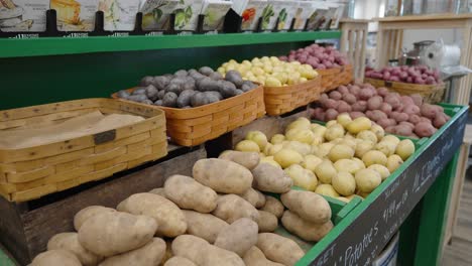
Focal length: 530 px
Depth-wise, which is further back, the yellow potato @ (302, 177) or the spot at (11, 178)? the yellow potato @ (302, 177)
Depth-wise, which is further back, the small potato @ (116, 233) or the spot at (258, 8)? the spot at (258, 8)
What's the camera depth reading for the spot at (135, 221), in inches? approximately 32.0 inches
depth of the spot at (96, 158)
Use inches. approximately 35.6 inches
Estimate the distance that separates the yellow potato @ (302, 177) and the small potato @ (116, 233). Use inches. approximately 18.3 inches
